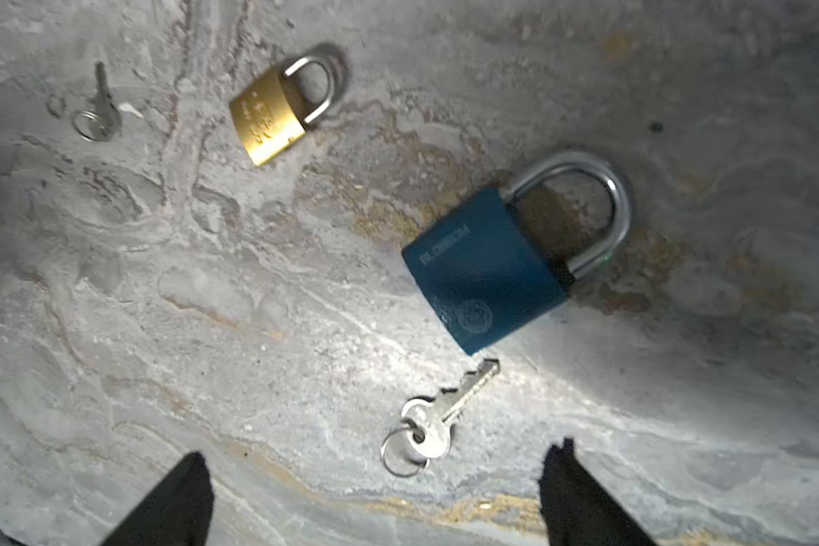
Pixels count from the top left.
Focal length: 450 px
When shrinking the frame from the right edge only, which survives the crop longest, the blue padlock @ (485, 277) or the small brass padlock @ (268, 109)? The small brass padlock.
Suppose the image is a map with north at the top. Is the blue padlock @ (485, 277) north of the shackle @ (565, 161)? No.
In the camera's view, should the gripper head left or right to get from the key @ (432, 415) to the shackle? Right.
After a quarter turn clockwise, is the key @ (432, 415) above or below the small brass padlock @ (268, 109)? Below.
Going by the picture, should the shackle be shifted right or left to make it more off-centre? Right.
